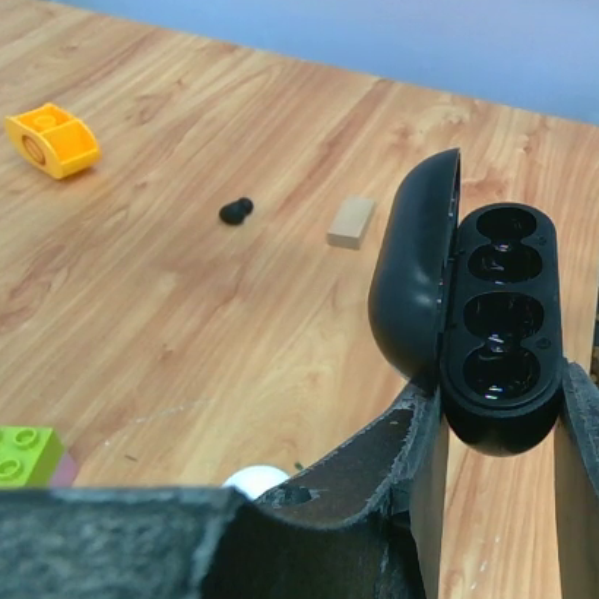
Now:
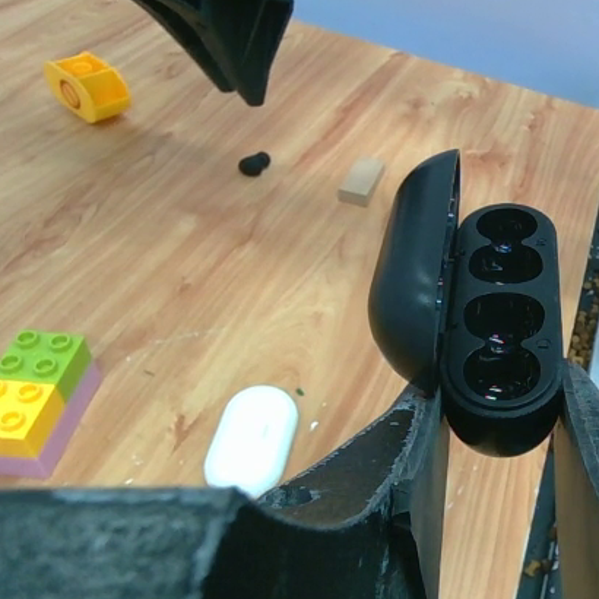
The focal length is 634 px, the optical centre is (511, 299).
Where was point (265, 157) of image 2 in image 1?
[247, 202]
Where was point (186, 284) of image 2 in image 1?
[168, 351]
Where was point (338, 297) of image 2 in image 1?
[334, 353]
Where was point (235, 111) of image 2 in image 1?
[213, 155]
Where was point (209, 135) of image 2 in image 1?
[186, 183]
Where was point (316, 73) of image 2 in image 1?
[297, 108]
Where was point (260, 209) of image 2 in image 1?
[245, 261]
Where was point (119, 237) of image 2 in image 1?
[92, 304]
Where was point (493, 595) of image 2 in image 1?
out of view
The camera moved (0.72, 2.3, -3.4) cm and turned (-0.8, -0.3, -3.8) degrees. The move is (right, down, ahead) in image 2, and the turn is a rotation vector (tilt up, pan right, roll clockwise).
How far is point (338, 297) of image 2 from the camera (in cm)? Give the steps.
In image 1: (334, 353)
Lens distortion: small
With the camera's turn undone = (334, 353) rotated by (0.8, 0.3, 3.8) degrees = (335, 332)
Shift in y = 332 - 297 = 35 px
Pixels from centre = 332 - 299 = 33 px
Depth = (focal length · move down - pixels from centre · move ahead) / shift = (634 · 2.3 - 33 · (-3.4)) / 35 = (1458.2 - (-112.2)) / 35 = 1570.4 / 35 = 44.9 cm
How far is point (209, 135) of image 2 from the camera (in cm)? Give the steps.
In image 1: (186, 183)
Lens distortion: small
With the camera's turn undone = (186, 183) rotated by (0.8, 0.3, 3.8) degrees = (198, 153)
Shift in y = 153 - 135 = 18 px
Pixels from centre = 153 - 299 = -146 px
Depth = (focal length · move down - pixels from centre · move ahead) / shift = (634 · 2.3 - (-146) · (-3.4)) / 18 = (1458.2 - 496.4) / 18 = 961.8 / 18 = 53.4 cm
